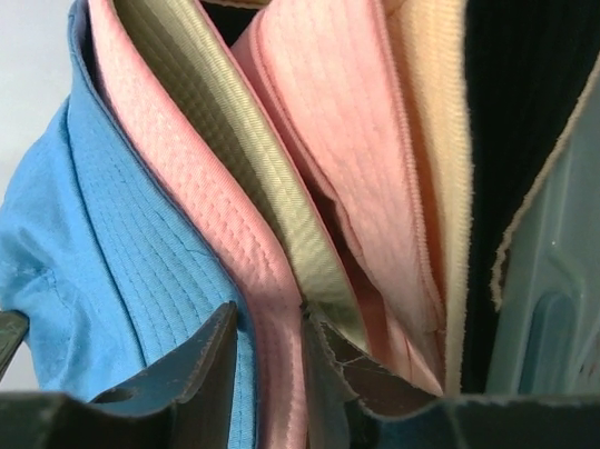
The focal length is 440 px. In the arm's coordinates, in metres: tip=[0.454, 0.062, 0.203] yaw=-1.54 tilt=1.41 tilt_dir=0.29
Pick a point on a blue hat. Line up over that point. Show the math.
Blue hat: at (114, 278)
Spot straight below the gripper: (268, 317)
Offset right in the image ≈ -0.048 m
Offset up in the image ≈ 0.021 m
Image right, in the arm's axes = (cos(yaw), sin(yaw)) = (cos(-1.54), sin(-1.54)) = (0.031, -1.000)
Image up, in the arm's axes = (-sin(yaw), cos(yaw)) = (1.000, 0.031)
Move = offset right * image right + offset up * image up = -0.048 * (0.031, -1.000) + 0.021 * (1.000, 0.031) = (0.020, 0.049) m
New position = tip + move = (0.454, 0.062) + (0.020, 0.049) = (0.474, 0.111) m
Distance to move = sqrt(0.020^2 + 0.049^2) = 0.053 m
Lined up before moving (within 0.02 m)? 0.053 >= 0.02, so no
